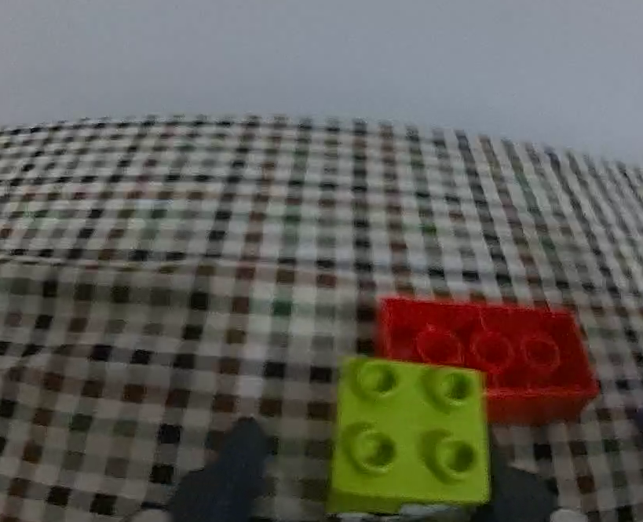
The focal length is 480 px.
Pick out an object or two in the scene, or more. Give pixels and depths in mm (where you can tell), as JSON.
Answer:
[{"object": "lime green four-stud brick", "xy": [410, 439]}, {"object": "checked cloth", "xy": [61, 321], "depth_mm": 126}, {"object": "red brick", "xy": [485, 357]}]

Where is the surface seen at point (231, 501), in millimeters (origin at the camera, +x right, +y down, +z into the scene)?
(-18, 45, 81)

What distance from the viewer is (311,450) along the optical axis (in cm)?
10.9

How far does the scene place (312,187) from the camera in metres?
0.18

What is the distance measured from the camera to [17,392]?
108 millimetres

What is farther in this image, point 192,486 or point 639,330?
point 639,330

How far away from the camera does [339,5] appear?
0.20m

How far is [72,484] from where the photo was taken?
0.308ft

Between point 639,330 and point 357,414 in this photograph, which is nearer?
point 357,414

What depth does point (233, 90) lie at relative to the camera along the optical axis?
23.3 cm

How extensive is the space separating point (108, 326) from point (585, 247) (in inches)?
6.94

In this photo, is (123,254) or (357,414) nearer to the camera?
(357,414)

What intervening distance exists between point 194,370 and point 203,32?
172 millimetres

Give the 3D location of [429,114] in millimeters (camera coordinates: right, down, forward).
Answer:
(56, -80, 241)

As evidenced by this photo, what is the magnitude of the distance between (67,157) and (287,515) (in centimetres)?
17.3

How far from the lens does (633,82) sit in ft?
0.71

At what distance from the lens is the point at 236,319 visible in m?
0.13

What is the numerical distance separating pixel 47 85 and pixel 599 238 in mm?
290
